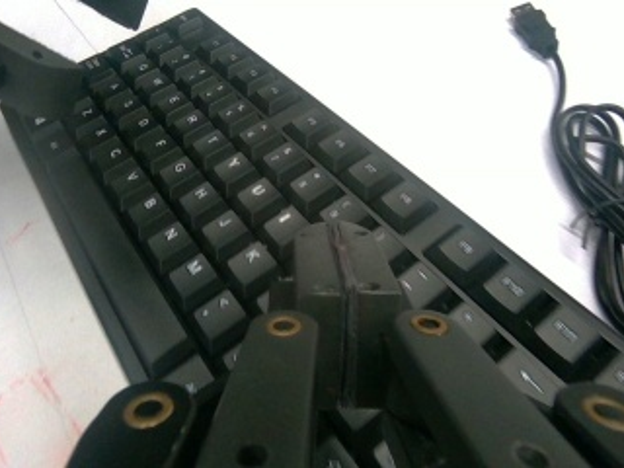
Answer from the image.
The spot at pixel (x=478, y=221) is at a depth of 180 mm.
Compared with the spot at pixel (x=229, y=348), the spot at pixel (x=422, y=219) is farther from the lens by 23 mm.
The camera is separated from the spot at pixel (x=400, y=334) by 67 mm.
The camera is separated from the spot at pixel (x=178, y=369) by 130 mm.
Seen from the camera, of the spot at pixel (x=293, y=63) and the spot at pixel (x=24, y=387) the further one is the spot at pixel (x=293, y=63).
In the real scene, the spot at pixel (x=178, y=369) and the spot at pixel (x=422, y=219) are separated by 98 mm, point to point.
